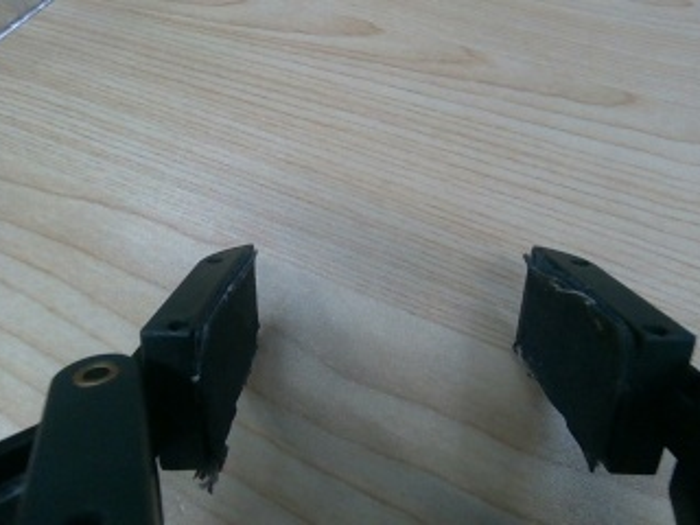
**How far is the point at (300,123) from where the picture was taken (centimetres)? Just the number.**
14.0

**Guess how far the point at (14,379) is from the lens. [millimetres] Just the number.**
102

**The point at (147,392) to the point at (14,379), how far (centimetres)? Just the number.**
5.8

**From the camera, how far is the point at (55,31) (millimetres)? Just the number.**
161

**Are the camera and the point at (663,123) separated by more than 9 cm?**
Yes.

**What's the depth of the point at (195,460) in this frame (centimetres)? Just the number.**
6.9

